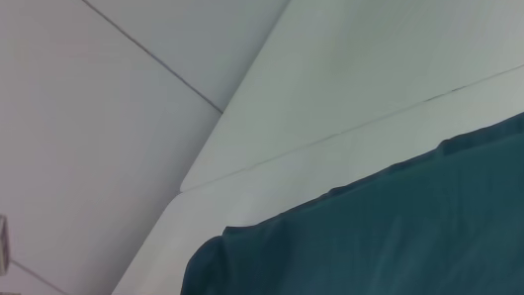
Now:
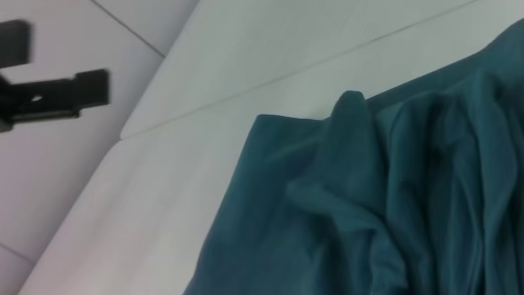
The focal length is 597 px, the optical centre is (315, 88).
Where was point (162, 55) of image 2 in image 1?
[220, 111]
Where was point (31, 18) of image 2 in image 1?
[101, 78]
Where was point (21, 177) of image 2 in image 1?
[87, 229]
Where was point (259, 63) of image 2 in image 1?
[315, 122]
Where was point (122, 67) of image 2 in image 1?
[182, 124]
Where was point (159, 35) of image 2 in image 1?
[218, 91]
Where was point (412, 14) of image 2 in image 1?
[464, 77]
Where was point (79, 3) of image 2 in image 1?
[145, 63]
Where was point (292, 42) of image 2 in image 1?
[346, 101]
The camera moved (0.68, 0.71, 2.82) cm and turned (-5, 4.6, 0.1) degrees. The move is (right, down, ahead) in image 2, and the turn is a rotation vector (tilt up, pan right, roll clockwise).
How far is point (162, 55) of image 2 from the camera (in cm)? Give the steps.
Same point in image 1: (220, 111)
Lens distortion: small
Without the rotation = (220, 111) rotated by (5, -4.6, -0.1) degrees = (170, 59)
Parallax in x = 170 - 162 = 8 px, too small to triangulate
Estimated depth: about 107.6 cm
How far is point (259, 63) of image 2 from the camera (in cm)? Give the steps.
Same point in image 1: (315, 122)
Lens distortion: small
Without the rotation = (315, 122) rotated by (5, -4.6, -0.1) degrees = (267, 70)
Parallax in x = 267 - 259 = 8 px, too small to triangulate
Estimated depth: about 70.9 cm
